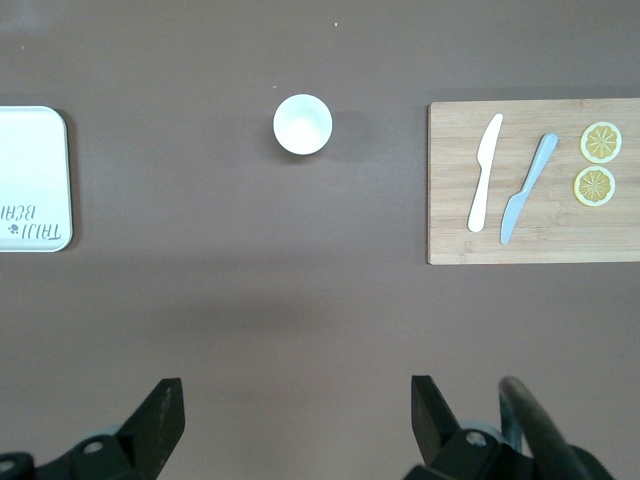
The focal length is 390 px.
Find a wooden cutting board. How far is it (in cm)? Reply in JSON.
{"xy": [558, 230], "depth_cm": 57.2}
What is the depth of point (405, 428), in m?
0.617
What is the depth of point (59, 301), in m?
0.613
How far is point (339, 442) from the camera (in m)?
0.622
